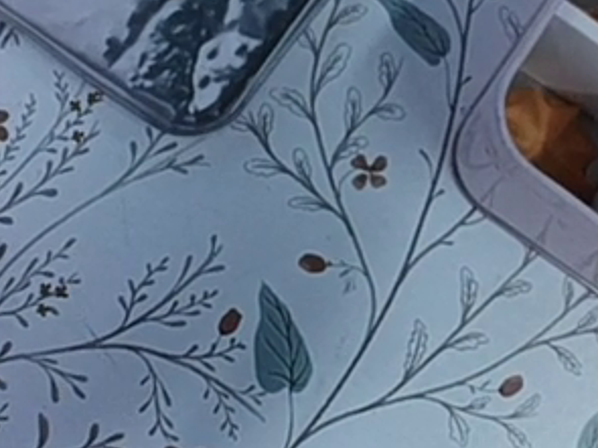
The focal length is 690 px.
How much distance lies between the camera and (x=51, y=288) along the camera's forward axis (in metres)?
0.212

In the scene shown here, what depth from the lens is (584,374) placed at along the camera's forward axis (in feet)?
0.661

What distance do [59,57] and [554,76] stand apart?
0.159m

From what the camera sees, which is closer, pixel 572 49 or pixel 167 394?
pixel 572 49

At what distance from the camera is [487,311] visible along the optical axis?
0.674 feet

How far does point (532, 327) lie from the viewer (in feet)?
0.670

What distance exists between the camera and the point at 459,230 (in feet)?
0.685

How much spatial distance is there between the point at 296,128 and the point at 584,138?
89mm

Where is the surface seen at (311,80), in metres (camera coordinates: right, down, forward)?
(0.003, -0.045, 0.216)

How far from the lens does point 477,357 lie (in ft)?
0.669

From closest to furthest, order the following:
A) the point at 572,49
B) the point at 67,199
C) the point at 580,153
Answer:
the point at 572,49 → the point at 580,153 → the point at 67,199

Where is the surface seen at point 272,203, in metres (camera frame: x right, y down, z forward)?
(-0.008, -0.006, 0.212)

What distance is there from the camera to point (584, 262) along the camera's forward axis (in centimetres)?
18.5

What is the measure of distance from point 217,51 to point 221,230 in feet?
0.186

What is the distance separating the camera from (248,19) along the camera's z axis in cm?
21.8

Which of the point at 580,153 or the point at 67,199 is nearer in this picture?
the point at 580,153

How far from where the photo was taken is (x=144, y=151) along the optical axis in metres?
0.216

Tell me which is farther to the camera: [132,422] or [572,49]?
[132,422]

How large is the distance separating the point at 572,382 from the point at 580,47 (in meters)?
0.104

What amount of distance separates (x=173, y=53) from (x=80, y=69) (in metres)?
0.032

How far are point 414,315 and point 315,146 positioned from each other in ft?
0.197

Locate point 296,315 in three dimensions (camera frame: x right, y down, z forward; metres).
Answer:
(-0.001, 0.027, 0.208)

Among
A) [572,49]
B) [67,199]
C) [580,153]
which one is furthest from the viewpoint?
[67,199]
